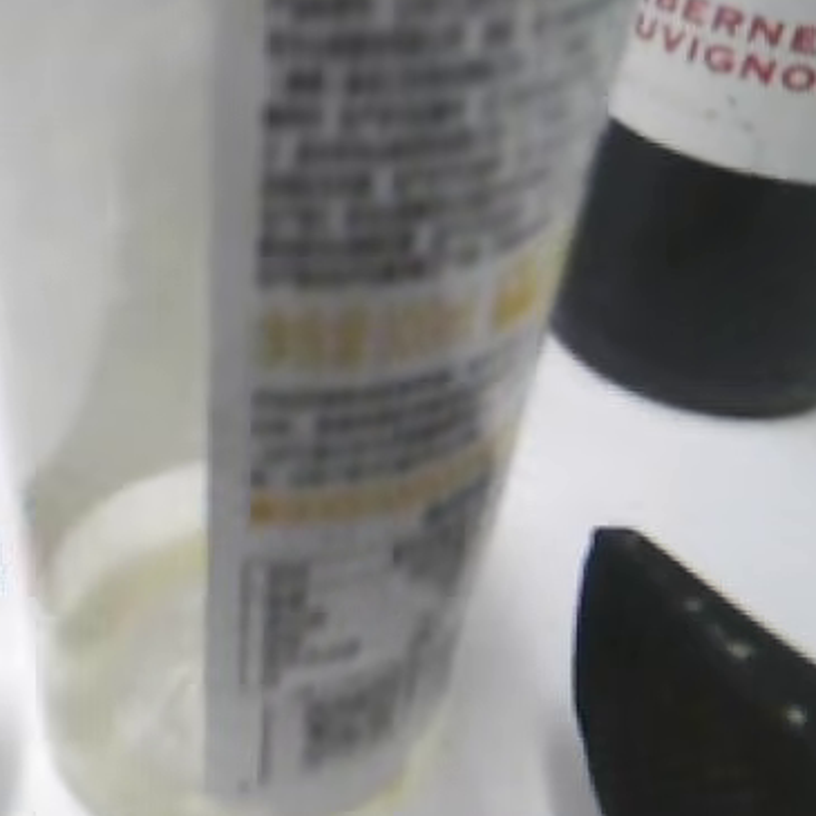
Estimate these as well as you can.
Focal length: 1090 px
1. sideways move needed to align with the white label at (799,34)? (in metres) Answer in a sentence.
It comes to 0.072 m to the right.
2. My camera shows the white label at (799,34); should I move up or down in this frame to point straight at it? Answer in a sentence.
The answer is up.
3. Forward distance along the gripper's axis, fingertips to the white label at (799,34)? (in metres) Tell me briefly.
The white label at (799,34): 0.056 m.
